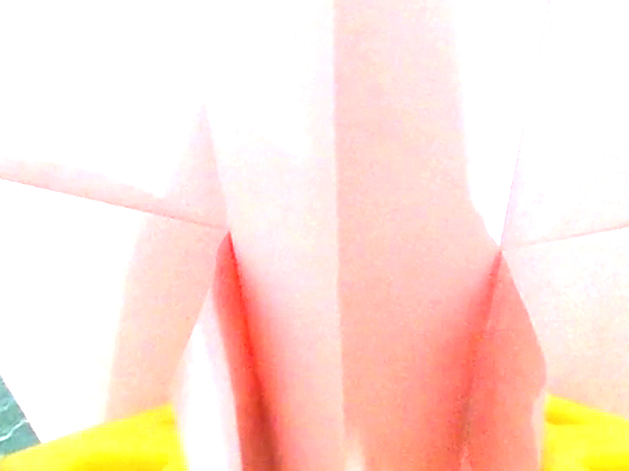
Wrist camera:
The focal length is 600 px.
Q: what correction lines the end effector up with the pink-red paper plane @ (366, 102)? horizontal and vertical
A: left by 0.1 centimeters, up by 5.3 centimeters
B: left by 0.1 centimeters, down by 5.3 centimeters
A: A
